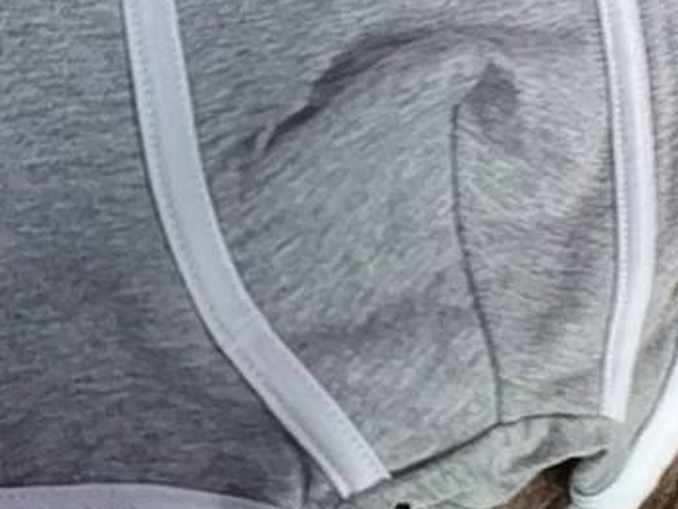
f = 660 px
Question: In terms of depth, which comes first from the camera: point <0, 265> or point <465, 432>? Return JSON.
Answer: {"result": "point <0, 265>"}

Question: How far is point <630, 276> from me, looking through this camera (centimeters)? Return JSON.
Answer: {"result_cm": 14.7}

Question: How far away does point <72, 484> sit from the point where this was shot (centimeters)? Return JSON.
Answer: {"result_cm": 11.4}

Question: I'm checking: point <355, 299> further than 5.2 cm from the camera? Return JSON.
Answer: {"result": true}

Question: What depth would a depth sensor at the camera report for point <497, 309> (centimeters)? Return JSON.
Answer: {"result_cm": 13.7}

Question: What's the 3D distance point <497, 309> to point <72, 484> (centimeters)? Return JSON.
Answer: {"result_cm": 9.3}

